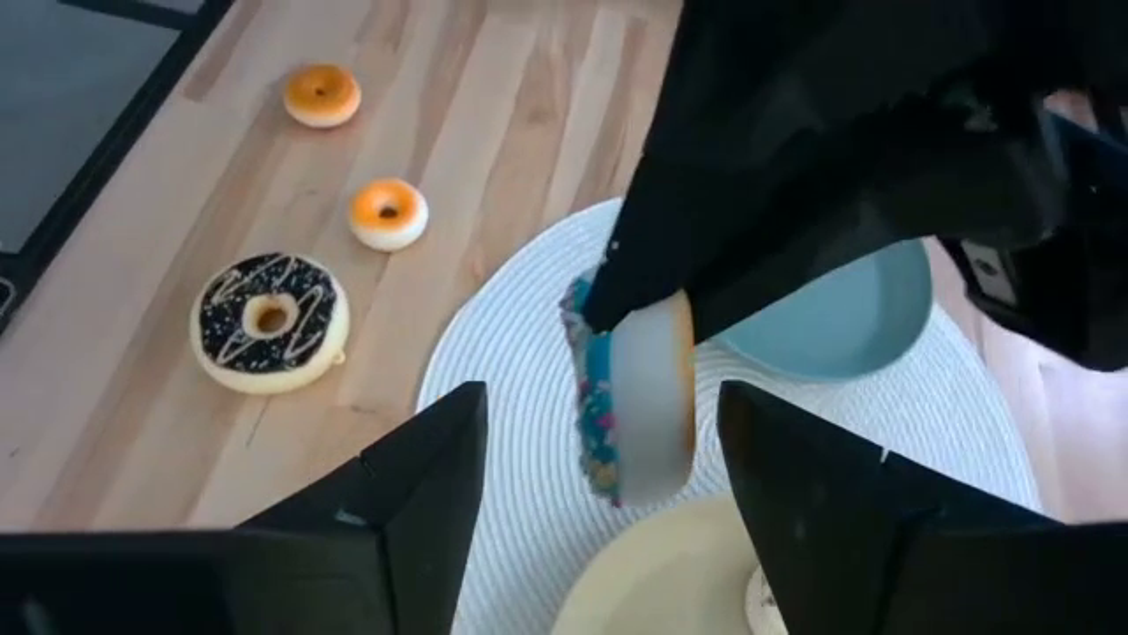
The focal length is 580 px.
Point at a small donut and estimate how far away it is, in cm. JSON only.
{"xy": [268, 332], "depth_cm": 30.8}
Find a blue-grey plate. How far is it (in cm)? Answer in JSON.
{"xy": [839, 328], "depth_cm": 37.5}
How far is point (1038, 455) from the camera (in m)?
0.357
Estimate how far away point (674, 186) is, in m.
0.099
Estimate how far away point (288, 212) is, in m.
0.368
